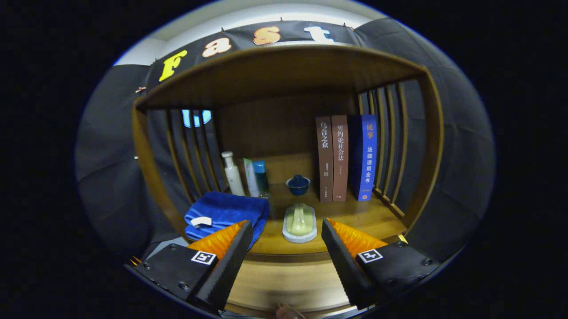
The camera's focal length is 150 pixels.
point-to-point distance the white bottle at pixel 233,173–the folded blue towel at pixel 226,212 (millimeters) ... 179
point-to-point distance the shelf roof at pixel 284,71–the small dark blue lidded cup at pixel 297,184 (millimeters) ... 356
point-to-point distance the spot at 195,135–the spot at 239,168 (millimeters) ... 241
